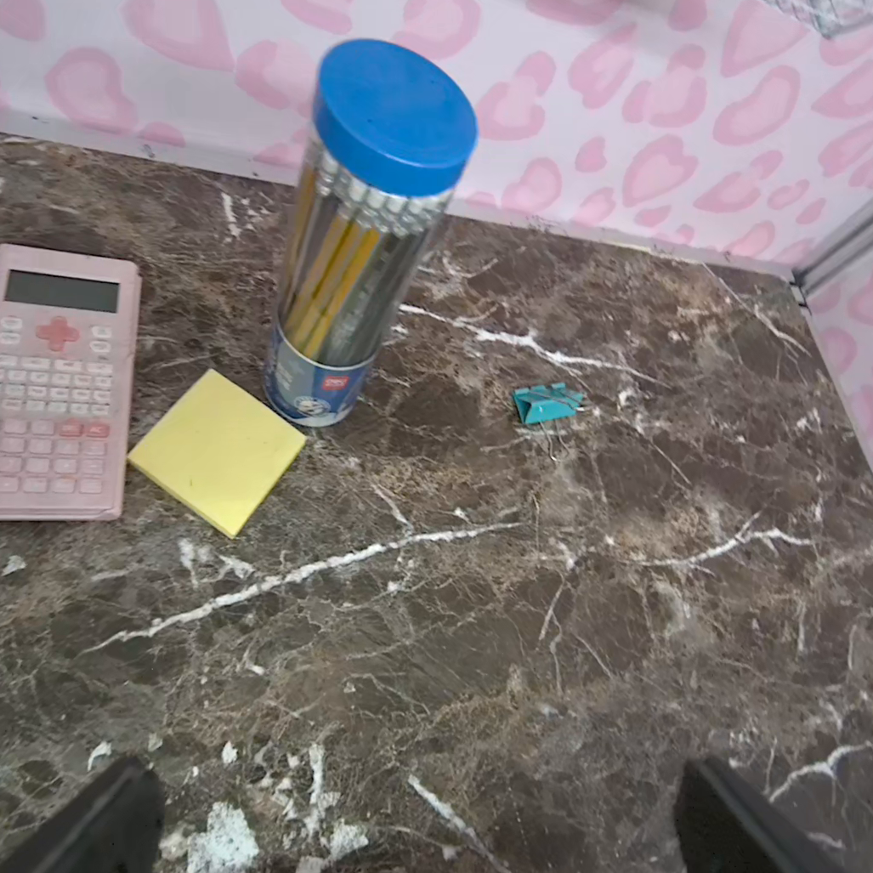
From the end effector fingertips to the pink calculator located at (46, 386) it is 32.4 cm.
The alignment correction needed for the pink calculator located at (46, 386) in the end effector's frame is 21.0 cm left and 2.2 cm down.
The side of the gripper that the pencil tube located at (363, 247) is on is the left.
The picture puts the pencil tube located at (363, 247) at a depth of 25.4 cm.
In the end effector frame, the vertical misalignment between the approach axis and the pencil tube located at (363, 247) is 5.3 cm up.
